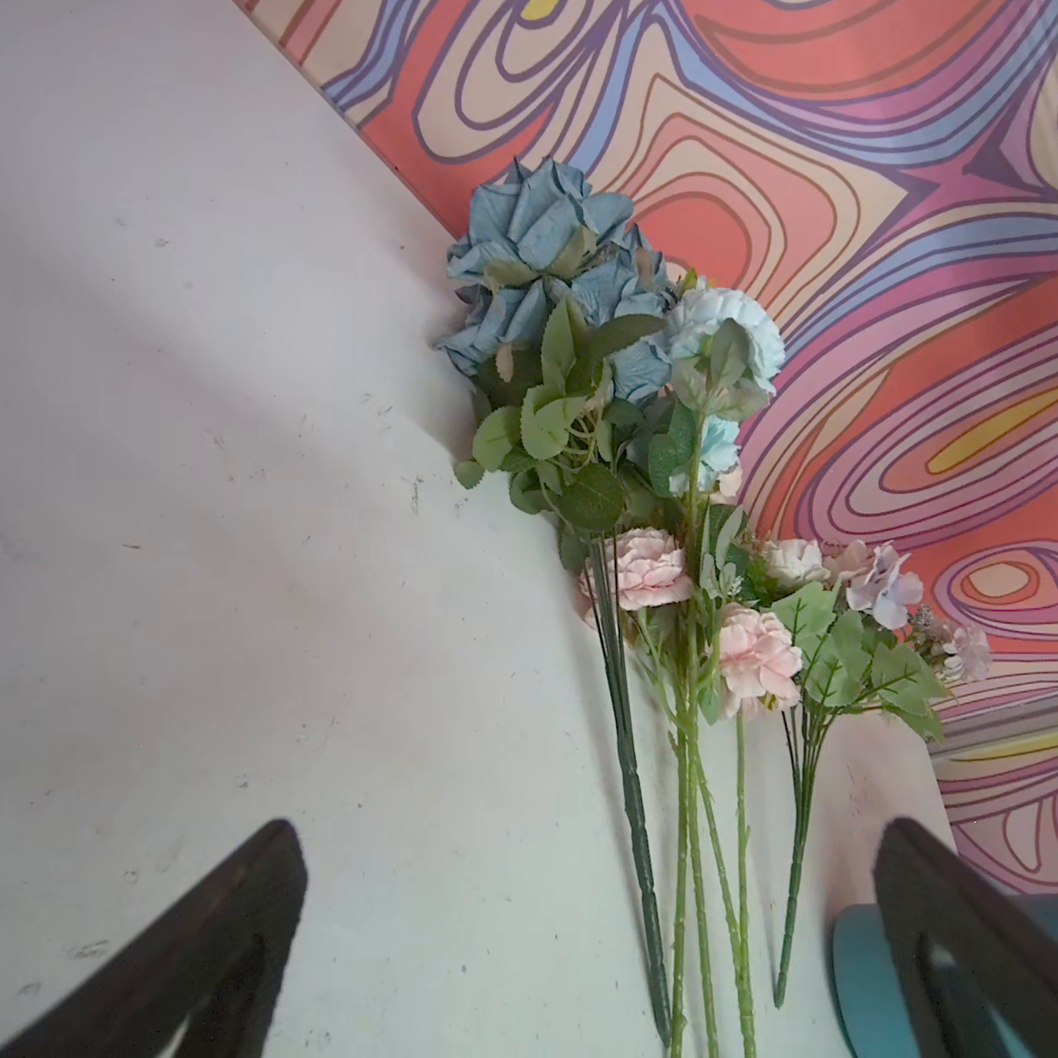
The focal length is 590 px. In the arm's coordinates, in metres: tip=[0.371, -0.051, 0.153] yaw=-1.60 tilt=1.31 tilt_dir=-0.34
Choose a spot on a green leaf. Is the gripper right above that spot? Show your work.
Green leaf: at (592, 501)
Going straight down, the gripper lands at: (204, 951)
Error right in the image ≈ 0.093 m
Error up in the image ≈ 0.180 m
Image right, in the arm's axes = (cos(yaw), sin(yaw)) = (cos(-1.60), sin(-1.60)) = (-0.029, -1.000)
Image up, in the arm's axes = (-sin(yaw), cos(yaw)) = (1.000, -0.029)
Move = error right × image right + error up × image up = 0.093 × (-0.029, -1.000) + 0.180 × (1.000, -0.029) = (0.177, -0.098) m
Target = tip + move = (0.371, -0.051) + (0.177, -0.098) = (0.548, -0.149) m
Length of the move = √(0.177² + (-0.098)²) = 0.202 m
Lined up (within 0.02 m)? 0.202 ≥ 0.02, so no
